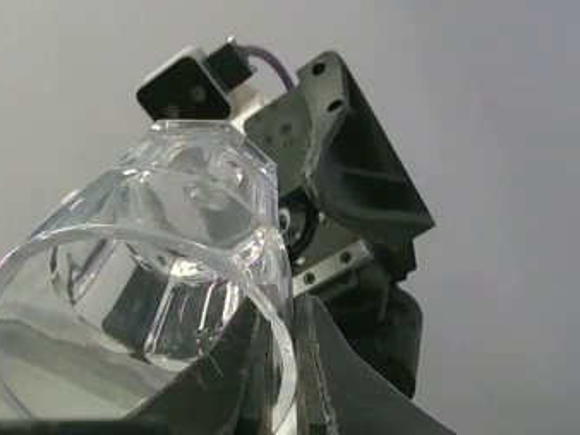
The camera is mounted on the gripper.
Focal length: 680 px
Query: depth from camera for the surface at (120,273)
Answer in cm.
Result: Roughly 16.7 cm.
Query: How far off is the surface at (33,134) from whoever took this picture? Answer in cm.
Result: Roughly 78.5 cm.
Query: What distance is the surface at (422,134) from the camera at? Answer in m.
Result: Roughly 0.693 m.
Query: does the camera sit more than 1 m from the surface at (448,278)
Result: No.
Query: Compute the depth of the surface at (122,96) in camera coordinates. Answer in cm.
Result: Roughly 74.3 cm.
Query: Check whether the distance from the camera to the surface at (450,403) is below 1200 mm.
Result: Yes.
